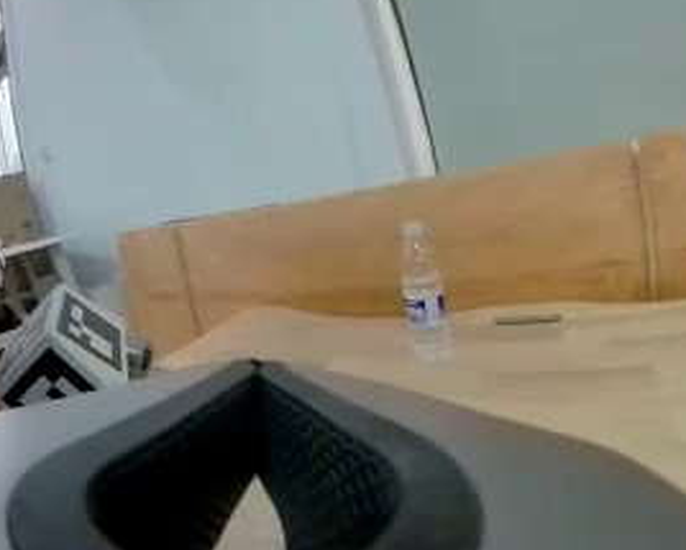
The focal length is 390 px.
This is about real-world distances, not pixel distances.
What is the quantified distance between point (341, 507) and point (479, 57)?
1.003 metres

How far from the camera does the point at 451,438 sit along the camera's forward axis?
0.279 ft

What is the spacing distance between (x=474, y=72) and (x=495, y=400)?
73.9 centimetres

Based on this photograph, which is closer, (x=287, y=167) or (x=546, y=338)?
(x=546, y=338)

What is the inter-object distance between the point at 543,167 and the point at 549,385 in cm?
38.7

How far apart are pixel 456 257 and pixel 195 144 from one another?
2.901 ft

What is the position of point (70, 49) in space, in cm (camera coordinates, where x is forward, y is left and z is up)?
(136.6, 131.6, 105.1)

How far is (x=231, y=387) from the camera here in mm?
102

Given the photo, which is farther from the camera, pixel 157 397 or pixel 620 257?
pixel 620 257

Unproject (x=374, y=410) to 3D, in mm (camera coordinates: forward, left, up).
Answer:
(95, -8, -32)

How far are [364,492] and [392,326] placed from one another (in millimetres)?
754

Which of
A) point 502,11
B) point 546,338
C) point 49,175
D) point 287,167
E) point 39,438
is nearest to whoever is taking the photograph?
point 39,438

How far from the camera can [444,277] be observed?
843 millimetres

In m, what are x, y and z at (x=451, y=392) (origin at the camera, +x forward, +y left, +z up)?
(0.576, -0.158, -0.172)

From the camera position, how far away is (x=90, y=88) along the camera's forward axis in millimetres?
1368

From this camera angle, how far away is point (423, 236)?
0.628 m

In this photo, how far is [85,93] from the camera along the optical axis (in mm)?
1396

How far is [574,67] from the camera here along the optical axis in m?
0.767

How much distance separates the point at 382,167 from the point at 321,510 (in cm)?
82.1

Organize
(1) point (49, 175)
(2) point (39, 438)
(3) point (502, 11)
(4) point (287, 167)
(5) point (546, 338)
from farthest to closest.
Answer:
(1) point (49, 175) → (4) point (287, 167) → (3) point (502, 11) → (5) point (546, 338) → (2) point (39, 438)

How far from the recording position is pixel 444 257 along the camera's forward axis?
2.716 ft

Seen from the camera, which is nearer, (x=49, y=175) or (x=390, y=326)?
(x=390, y=326)

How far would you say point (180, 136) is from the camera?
3.877ft
